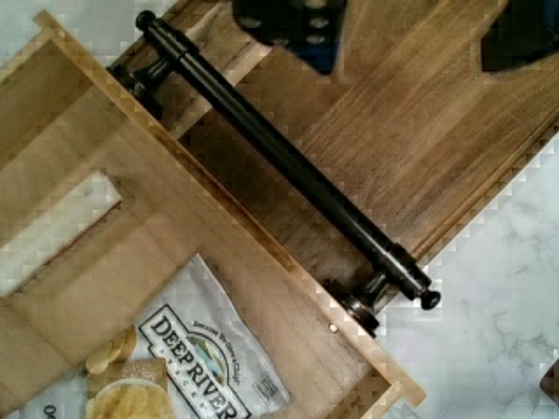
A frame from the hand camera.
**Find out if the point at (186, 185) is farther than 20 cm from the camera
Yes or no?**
Yes

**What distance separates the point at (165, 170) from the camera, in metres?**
0.446 m

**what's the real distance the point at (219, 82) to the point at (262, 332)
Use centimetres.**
19.4 cm

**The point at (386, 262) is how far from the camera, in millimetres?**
369 mm

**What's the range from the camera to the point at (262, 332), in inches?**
16.8 in

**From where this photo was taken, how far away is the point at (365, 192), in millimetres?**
449 mm

